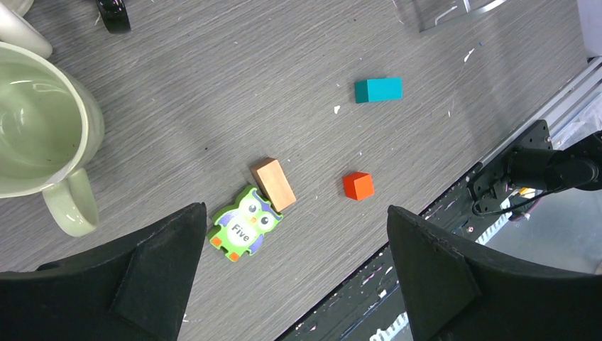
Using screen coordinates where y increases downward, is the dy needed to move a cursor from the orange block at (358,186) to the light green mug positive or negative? negative
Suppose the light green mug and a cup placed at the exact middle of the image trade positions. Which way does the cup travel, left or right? left
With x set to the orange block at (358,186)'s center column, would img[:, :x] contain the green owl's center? yes
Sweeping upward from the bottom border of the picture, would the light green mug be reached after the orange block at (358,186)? yes
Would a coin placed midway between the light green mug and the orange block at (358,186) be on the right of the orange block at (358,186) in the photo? no
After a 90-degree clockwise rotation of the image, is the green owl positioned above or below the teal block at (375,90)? above
